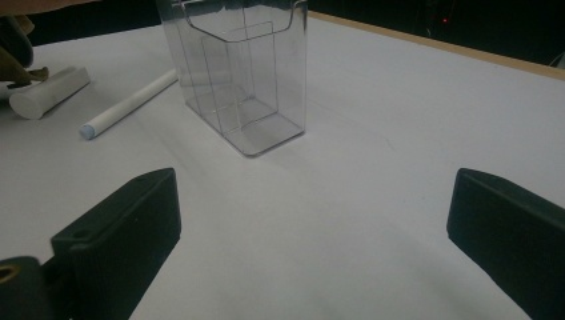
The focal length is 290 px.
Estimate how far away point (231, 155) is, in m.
0.225
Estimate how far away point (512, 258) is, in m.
0.066
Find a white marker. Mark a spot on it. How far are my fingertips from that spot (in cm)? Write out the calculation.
Where the fingertips would meet: at (305, 176), depth ~ 11.2 cm
White marker: at (32, 103), depth ~ 27.1 cm
Forward = object depth - fingertip depth = 27.1 - 11.2 = 15.9 cm
Right of the fingertips ~ -24.4 cm
Down from the fingertips ~ -6.0 cm
Distance = sqrt(forward**2 + right**2 + down**2) = sqrt(15.9**2 + (-24.4)**2 + (-6.0)**2) = 29.7 cm
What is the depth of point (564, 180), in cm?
19.0
